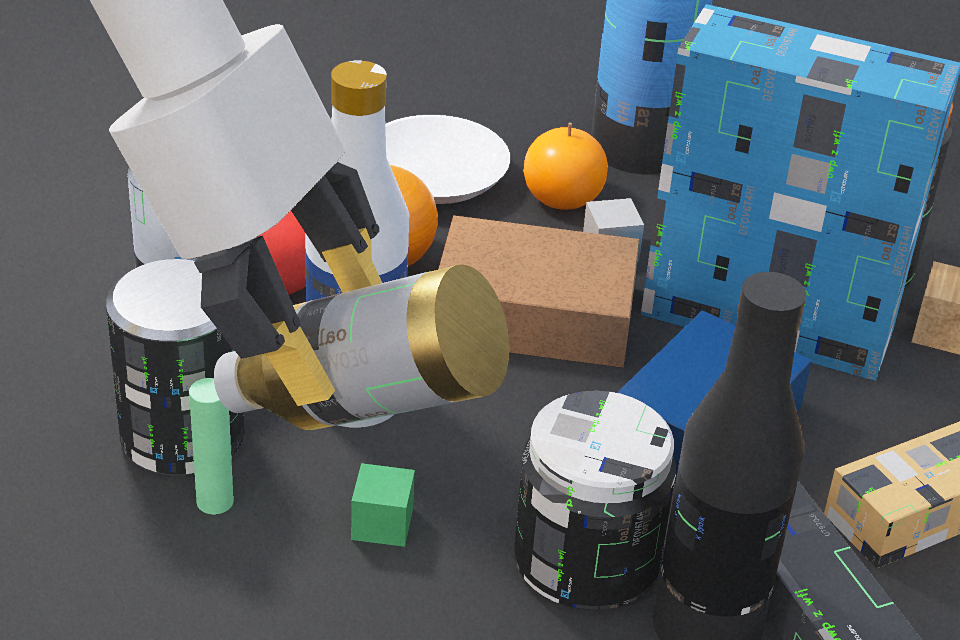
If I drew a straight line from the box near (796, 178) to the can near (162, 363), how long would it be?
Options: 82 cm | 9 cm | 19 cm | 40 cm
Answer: 40 cm
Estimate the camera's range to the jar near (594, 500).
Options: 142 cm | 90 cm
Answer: 90 cm
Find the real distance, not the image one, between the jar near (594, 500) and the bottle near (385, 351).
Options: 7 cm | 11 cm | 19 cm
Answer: 19 cm
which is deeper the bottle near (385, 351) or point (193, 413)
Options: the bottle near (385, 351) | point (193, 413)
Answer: point (193, 413)
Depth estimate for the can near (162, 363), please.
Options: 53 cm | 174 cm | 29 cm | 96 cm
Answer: 96 cm
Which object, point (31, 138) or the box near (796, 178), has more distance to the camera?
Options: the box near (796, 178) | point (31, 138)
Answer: point (31, 138)
